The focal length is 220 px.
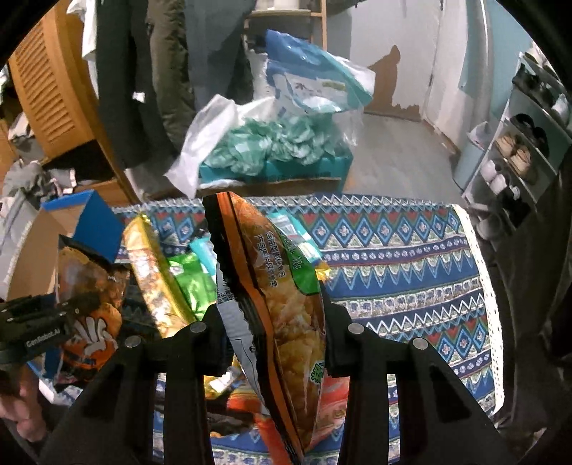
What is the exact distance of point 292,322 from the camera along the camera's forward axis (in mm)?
78

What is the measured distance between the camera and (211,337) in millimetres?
75

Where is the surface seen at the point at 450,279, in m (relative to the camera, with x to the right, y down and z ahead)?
(0.271, 0.075, 0.259)

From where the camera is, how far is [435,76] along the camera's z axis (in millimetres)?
973

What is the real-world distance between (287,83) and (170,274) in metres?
0.378

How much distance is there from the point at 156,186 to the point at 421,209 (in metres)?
0.833

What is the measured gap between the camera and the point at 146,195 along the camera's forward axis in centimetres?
72.5

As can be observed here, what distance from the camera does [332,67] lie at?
0.905ft

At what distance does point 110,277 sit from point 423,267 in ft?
1.365

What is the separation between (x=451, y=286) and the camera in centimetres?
25.5

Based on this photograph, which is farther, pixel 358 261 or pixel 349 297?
pixel 358 261

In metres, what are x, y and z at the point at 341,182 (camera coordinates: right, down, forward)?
(0.161, -0.122, 0.523)

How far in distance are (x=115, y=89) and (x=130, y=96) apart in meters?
0.052

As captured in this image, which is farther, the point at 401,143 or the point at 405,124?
the point at 405,124

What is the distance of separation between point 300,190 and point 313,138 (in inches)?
5.40

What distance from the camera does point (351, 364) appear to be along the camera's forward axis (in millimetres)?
64

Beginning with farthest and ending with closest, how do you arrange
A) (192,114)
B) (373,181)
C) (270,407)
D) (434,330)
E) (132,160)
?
(373,181)
(132,160)
(192,114)
(434,330)
(270,407)

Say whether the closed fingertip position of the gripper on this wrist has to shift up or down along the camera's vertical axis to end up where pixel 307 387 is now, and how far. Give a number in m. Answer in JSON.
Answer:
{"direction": "down", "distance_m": 0.023}

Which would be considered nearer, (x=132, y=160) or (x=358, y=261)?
(x=358, y=261)

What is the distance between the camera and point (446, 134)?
3.769 feet

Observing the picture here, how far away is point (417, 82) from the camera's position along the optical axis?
1.093 meters

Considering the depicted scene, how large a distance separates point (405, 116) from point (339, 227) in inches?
64.47

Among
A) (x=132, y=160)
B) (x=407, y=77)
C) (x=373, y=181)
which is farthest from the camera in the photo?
(x=407, y=77)

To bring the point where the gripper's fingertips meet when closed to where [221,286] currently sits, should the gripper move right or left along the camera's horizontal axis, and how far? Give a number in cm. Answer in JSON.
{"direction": "left", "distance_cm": 2.3}

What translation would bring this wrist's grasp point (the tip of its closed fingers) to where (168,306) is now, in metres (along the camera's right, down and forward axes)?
(-0.110, 0.038, 0.064)

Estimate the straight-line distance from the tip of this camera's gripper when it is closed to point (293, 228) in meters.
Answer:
0.201

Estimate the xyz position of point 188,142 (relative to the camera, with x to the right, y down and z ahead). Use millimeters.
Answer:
(-202, -204, 451)
